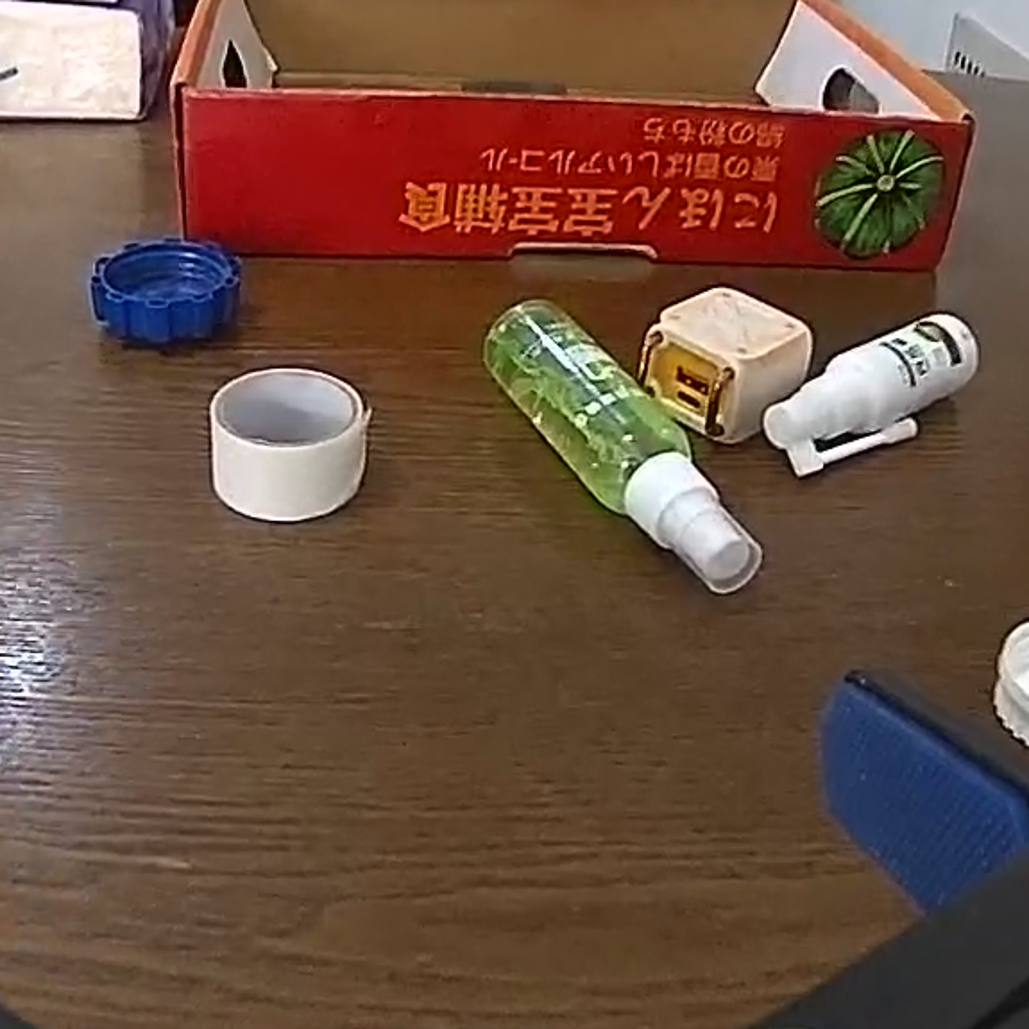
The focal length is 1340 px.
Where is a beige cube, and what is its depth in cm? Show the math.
Location: (727, 364)
Edges: (670, 304), (774, 400)
Apparent size = √((774 - 670)² + (400 - 304)²) = 142 px
Actual size ≈ 4.7 cm
Distance = focal length · actual size / apparent size = 1340 · 4.7 / 142 = 44.4 cm
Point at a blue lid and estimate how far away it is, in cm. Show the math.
Location: (165, 290)
Edges: (88, 292), (240, 292)
Apparent size = 240 - 88 = 152 px
Actual size ≈ 5.4 cm
Distance = focal length · actual size / apparent size = 1340 · 5.4 / 152 = 47.6 cm
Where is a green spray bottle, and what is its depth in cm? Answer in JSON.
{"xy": [616, 435], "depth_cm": 38.3}
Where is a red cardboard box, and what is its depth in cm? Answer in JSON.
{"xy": [568, 208], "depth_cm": 53.2}
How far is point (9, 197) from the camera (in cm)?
58.5
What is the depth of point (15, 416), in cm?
42.5
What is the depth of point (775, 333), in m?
0.43
